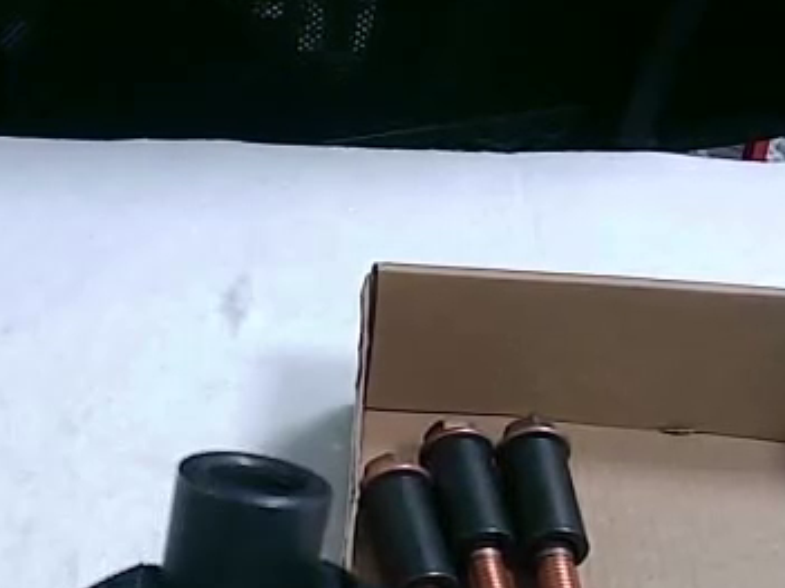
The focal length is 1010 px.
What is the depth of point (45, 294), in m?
0.352
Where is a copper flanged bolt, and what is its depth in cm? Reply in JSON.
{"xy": [457, 452], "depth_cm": 25.7}
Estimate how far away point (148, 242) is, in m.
0.376
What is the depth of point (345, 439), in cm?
29.6
